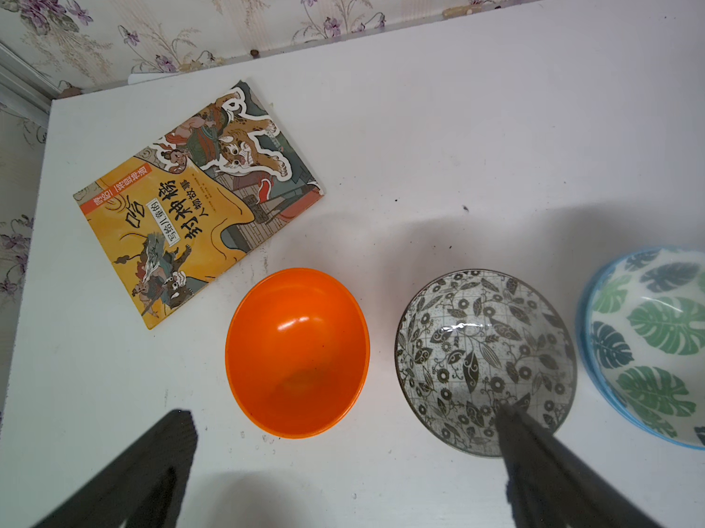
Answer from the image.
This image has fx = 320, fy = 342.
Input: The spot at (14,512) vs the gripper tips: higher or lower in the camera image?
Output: Lower.
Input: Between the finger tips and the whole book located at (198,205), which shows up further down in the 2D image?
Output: The finger tips.
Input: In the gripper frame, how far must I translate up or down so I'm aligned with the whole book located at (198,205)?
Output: Down by 36 mm.
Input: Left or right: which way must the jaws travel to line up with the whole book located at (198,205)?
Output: Left.
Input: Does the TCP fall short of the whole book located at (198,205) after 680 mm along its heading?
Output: Nope.
